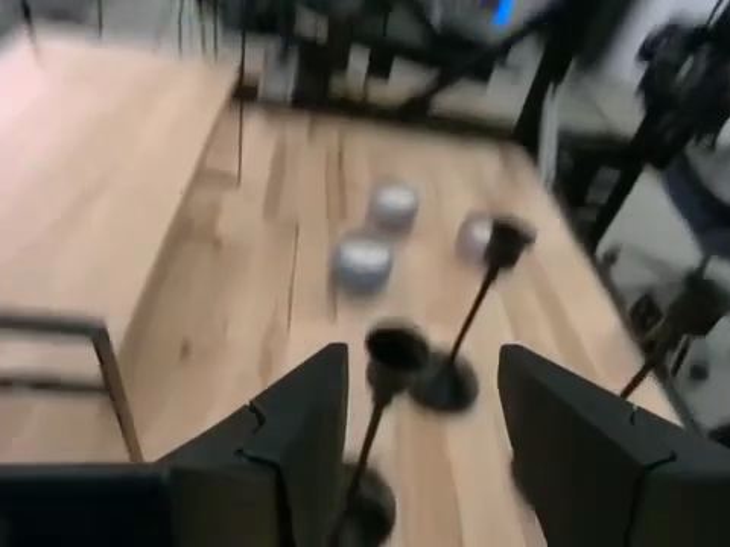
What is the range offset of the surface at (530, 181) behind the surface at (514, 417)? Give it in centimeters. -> The surface at (530, 181) is farther by 57.2 centimetres.
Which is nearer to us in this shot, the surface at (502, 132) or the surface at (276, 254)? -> That's the surface at (276, 254).
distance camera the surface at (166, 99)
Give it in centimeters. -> About 39.8 centimetres from the camera.
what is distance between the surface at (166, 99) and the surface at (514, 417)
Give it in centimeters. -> Somewhere around 39.4 centimetres.
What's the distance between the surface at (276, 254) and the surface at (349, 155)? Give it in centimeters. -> approx 19.9 centimetres
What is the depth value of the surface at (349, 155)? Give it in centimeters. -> The camera is 62.6 centimetres from the surface at (349, 155).
